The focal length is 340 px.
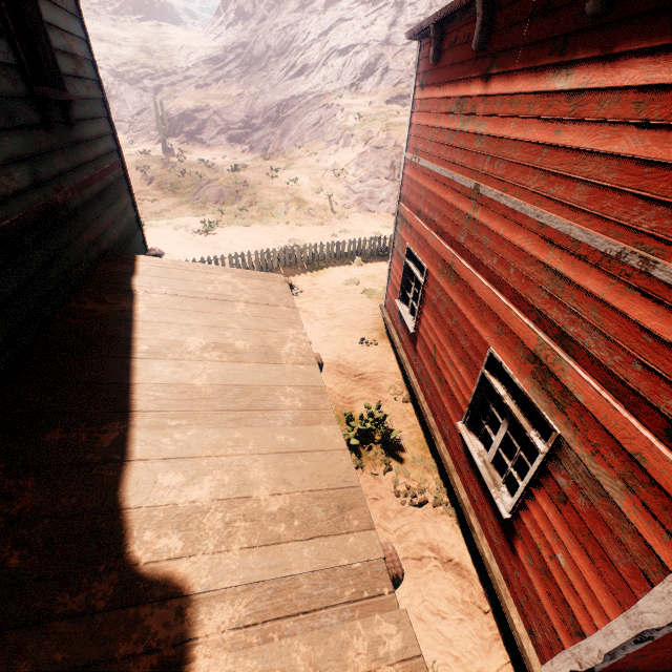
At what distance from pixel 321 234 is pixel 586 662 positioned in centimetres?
1694

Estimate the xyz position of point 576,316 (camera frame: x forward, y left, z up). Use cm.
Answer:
(303, -217, 18)

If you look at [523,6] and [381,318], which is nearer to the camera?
[523,6]

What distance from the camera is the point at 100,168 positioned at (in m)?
4.46

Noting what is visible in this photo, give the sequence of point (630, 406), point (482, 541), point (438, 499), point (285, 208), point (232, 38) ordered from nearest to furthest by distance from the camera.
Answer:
1. point (630, 406)
2. point (482, 541)
3. point (438, 499)
4. point (285, 208)
5. point (232, 38)

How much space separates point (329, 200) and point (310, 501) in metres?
20.3

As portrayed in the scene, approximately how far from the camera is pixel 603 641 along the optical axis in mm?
2795

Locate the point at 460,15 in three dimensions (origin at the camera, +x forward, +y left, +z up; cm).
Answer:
(497, -184, 474)

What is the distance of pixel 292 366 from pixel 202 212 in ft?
64.9

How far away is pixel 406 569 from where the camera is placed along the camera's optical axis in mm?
5145

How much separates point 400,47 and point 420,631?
46209 millimetres

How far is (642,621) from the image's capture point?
2.47 metres

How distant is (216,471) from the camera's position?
2.13 metres

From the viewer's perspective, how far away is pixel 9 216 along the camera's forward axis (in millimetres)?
2568

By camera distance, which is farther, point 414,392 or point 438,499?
point 414,392

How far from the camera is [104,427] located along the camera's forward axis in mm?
2201

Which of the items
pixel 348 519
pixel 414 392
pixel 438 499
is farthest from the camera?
pixel 414 392

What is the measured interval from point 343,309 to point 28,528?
1003 cm

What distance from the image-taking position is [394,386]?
838cm

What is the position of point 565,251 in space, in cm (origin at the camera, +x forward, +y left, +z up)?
(314, -215, 79)

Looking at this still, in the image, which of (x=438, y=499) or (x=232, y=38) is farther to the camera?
(x=232, y=38)

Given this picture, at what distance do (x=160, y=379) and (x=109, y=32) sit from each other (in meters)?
80.3

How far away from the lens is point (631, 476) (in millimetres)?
2543
